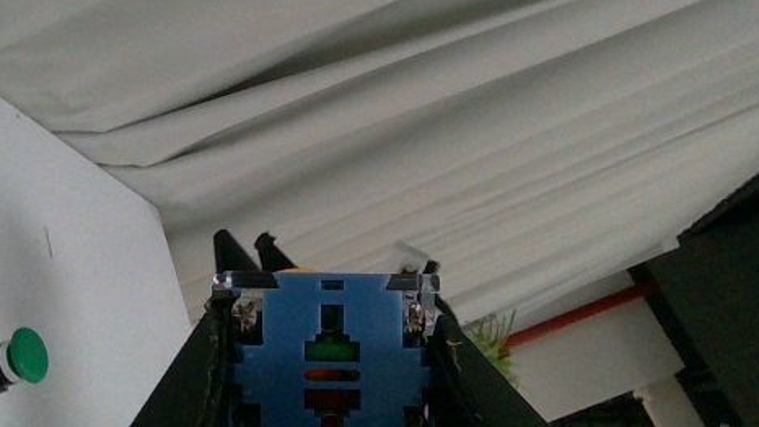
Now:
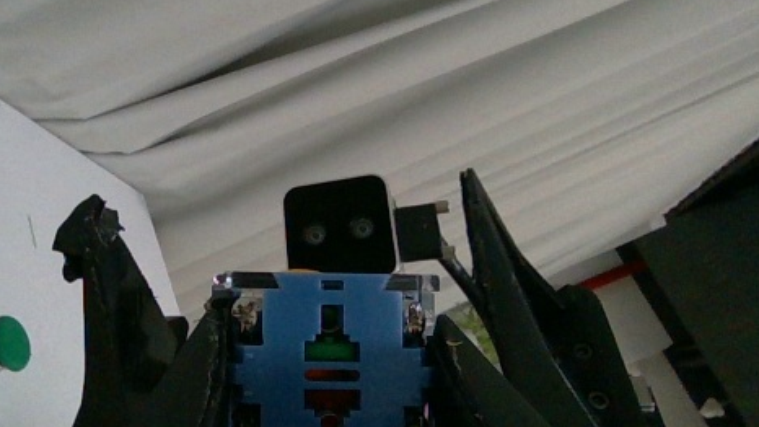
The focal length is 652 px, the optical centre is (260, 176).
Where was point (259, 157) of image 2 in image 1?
[273, 172]
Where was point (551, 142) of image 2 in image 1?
[563, 162]
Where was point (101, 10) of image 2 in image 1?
[122, 26]
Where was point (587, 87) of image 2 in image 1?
[600, 107]
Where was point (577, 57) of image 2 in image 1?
[591, 78]
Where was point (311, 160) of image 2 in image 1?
[324, 176]
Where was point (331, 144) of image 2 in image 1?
[344, 161]
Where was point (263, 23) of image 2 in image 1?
[280, 41]
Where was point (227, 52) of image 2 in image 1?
[244, 69]
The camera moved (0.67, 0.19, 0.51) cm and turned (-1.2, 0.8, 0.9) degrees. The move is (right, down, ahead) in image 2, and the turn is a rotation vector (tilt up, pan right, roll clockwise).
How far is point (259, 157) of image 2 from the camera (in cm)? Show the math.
In image 1: (273, 172)
Lens distortion: small
With the camera's turn undone = (273, 172) rotated by (1.2, -0.8, -0.9) degrees = (264, 158)
Parallax in x = 264 - 259 = 5 px, too small to triangulate
Depth: about 97.6 cm
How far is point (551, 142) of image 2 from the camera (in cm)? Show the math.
In image 1: (563, 162)
Lens distortion: small
With the camera's turn undone = (563, 162) rotated by (1.2, -0.8, -0.9) degrees = (552, 144)
Parallax in y = 144 - 142 = 2 px, too small to triangulate
Depth: about 129.0 cm
